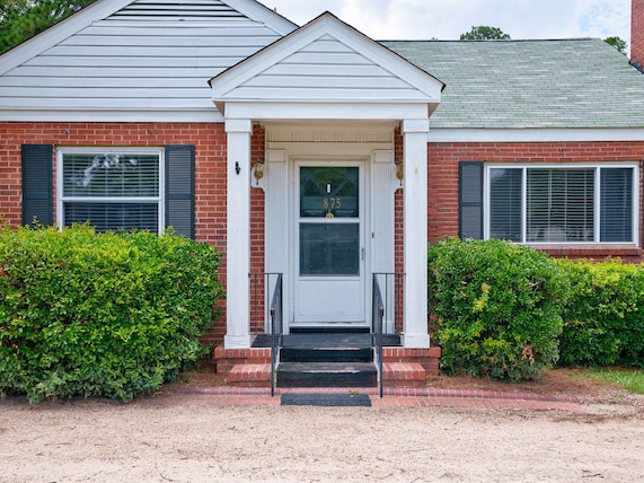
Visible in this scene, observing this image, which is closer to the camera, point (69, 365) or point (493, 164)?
point (69, 365)

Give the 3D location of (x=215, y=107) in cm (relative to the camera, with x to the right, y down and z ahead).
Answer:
(-128, -162, 772)

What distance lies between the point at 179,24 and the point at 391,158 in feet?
10.4

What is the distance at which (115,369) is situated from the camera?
5921 mm

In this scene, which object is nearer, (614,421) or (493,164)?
(614,421)

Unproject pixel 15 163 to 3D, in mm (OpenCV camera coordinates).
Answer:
(-3725, -952, 7769)

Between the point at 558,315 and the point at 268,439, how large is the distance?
3519mm

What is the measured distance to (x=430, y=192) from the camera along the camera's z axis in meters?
8.20

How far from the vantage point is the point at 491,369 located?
6867mm

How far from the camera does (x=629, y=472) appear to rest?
14.3ft

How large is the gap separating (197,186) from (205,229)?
0.54 metres

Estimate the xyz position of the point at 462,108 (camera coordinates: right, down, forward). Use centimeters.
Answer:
(191, -180, 859)

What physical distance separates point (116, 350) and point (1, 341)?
103 centimetres

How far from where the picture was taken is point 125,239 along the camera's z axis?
6708mm

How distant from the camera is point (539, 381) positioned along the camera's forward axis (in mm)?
6821

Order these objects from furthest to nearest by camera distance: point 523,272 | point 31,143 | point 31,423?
point 31,143
point 523,272
point 31,423

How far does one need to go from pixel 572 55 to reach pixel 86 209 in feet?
25.8

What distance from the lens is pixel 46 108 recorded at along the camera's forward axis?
25.4 ft

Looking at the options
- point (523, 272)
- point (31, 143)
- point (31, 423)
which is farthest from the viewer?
point (31, 143)

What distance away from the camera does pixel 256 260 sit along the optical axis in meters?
7.96

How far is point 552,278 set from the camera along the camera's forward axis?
644cm

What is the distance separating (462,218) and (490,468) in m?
4.29
